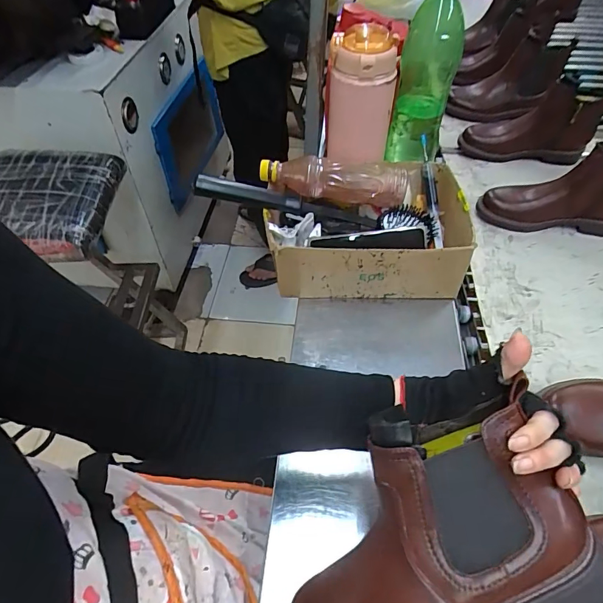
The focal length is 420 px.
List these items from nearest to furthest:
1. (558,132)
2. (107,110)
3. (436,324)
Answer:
(436,324), (558,132), (107,110)

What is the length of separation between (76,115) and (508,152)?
0.969m

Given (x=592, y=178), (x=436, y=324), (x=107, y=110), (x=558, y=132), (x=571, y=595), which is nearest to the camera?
(x=571, y=595)

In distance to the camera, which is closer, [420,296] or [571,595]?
[571,595]

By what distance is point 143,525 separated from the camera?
0.335m

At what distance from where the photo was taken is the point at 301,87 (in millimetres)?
2050

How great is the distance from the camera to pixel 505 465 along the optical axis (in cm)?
29.1

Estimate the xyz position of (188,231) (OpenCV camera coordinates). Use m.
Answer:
(-0.400, -0.248, 1.471)

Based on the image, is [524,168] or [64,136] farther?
[64,136]

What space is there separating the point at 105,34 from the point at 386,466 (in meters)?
1.218

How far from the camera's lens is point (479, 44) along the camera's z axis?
116.8cm

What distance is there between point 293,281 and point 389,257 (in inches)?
5.46

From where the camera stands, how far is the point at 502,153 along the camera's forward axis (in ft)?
2.837

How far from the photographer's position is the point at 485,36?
1.170 meters

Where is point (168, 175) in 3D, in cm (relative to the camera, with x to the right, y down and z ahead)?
(-41.2, -39.1, 129.1)

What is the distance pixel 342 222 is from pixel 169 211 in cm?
93.9

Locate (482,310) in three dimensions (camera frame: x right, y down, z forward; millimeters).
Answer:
(276, 14, 635)

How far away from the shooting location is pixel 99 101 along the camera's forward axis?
0.935 meters

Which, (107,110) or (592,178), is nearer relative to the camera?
(592,178)

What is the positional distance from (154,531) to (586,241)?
78.9 centimetres

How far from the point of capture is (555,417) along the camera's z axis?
29.8cm

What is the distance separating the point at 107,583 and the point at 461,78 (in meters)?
1.253

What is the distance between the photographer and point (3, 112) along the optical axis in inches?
38.44
